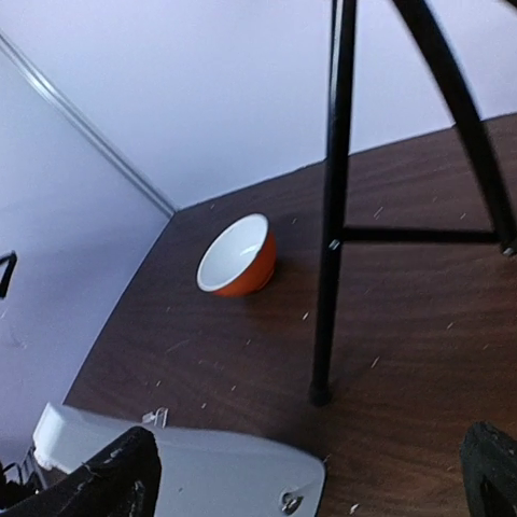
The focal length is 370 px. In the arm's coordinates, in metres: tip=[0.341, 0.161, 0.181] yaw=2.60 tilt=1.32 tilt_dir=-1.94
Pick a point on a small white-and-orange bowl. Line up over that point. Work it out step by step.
Small white-and-orange bowl: pixel (250, 266)
Going straight down, the gripper lands at: (456, 505)
Gap right in the image ≈ -0.150 m
Gap up in the image ≈ 0.270 m
Image right, in the arm's axes = (cos(yaw), sin(yaw)) = (cos(2.60), sin(2.60)) = (-0.857, 0.516)
Image up, in the arm's axes = (-sin(yaw), cos(yaw)) = (-0.516, -0.857)
Move = gap right × image right + gap up × image up = -0.150 × (-0.857, 0.516) + 0.270 × (-0.516, -0.857) = (-0.011, -0.309) m
Goal = tip + move = (0.341, 0.161) + (-0.011, -0.309) = (0.330, -0.148) m
Distance to move = √((-0.011)² + (-0.309)²) = 0.309 m
Lined up already (within 0.02 m)? 0.309 ≥ 0.02, so no
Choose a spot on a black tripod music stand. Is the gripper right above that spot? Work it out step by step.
Black tripod music stand: pixel (418, 16)
Going straight down, the gripper lands at: (456, 505)
Gap right in the image ≈ 0.101 m, ignoring height (the point only appears left of the landing spot because of the viewpoint)
Gap up in the image ≈ 0.161 m
Image right, in the arm's axes = (cos(yaw), sin(yaw)) = (cos(2.60), sin(2.60)) = (-0.857, 0.516)
Image up, in the arm's axes = (-sin(yaw), cos(yaw)) = (-0.516, -0.857)
Move = gap right × image right + gap up × image up = 0.101 × (-0.857, 0.516) + 0.161 × (-0.516, -0.857) = (-0.170, -0.086) m
Goal = tip + move = (0.341, 0.161) + (-0.170, -0.086) = (0.171, 0.075) m
Distance to move = √((-0.170)² + (-0.086)²) = 0.191 m
Lined up (within 0.02 m)? 0.191 ≥ 0.02, so no
